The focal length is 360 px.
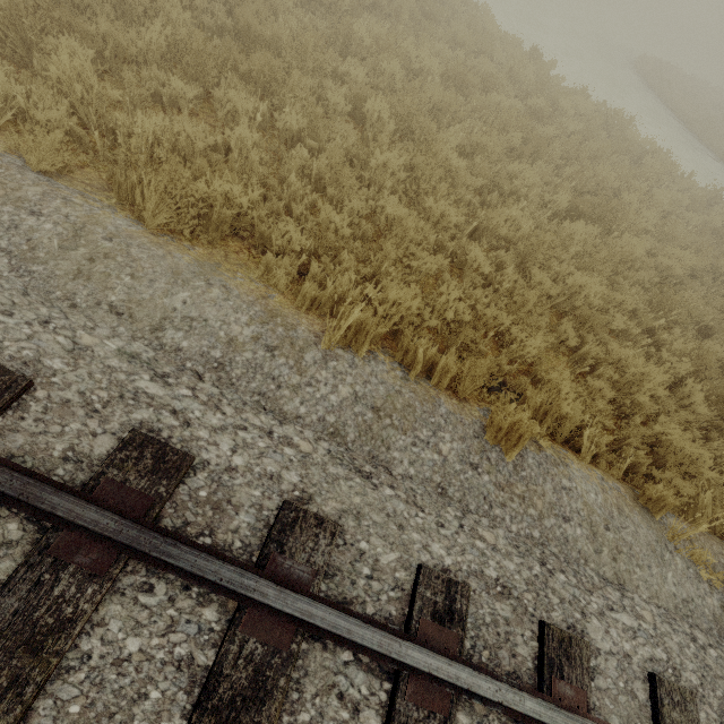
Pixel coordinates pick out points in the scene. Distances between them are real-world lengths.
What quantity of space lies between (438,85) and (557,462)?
7.61 m

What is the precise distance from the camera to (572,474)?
3.62m

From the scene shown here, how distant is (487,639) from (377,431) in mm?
1535

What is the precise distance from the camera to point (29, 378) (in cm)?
209

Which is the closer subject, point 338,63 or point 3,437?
point 3,437

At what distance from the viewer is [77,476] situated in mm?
1952

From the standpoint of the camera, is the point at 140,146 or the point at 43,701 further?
the point at 140,146

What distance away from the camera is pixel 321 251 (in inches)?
167

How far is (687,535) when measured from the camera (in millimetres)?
3555

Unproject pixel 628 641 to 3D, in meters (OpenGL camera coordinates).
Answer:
(2.01, -2.11, -2.73)

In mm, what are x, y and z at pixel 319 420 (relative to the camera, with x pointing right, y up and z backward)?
(-329, -451, -2805)

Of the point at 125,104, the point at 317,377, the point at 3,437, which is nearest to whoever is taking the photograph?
the point at 3,437

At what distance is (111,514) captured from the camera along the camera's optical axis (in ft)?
5.73

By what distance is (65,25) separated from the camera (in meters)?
4.03

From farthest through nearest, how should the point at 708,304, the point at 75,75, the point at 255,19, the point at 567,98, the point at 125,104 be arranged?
the point at 567,98
the point at 708,304
the point at 255,19
the point at 125,104
the point at 75,75

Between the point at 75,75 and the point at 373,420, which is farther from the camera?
the point at 75,75

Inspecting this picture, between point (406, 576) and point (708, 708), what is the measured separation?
8.62 feet

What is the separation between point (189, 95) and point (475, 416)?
511cm

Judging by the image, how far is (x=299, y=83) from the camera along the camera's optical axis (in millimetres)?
5184

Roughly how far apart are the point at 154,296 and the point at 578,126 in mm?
12208

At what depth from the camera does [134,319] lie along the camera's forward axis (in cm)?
263
